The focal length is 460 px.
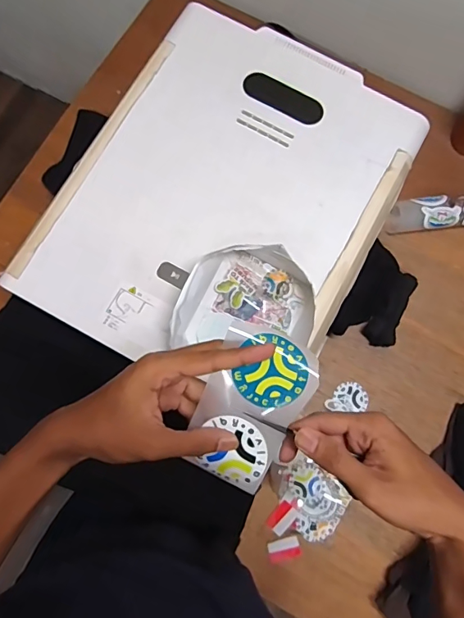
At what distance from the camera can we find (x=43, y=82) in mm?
1830

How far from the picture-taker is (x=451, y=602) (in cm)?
33.6

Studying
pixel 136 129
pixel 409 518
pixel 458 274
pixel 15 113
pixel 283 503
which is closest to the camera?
pixel 409 518

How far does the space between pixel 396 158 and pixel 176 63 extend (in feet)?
1.121

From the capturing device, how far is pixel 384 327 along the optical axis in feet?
2.425

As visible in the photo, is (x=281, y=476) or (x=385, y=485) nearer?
(x=385, y=485)

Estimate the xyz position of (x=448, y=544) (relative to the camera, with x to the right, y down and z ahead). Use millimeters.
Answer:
(158, 173, 334)

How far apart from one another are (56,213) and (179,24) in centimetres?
33.9

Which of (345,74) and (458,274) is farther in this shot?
(458,274)

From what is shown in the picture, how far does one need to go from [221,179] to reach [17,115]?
1526 mm

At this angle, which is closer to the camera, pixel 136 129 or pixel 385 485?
pixel 385 485

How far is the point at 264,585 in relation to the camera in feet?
2.208

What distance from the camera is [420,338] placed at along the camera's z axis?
2.511 feet

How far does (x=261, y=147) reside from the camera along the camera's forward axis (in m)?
0.641

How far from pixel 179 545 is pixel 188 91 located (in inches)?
23.32

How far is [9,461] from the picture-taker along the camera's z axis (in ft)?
1.140

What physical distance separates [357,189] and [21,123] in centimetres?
162.6

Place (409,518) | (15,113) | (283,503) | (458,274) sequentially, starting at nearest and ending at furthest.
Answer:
(409,518) → (283,503) → (458,274) → (15,113)

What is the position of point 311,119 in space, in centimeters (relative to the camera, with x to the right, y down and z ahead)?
(11.3, -27.0, 64.8)

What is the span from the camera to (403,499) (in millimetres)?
325

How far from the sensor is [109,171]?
0.623 metres

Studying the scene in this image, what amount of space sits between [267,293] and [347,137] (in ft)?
0.838

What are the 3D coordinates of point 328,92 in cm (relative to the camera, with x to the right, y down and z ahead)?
(13.8, -31.1, 65.3)
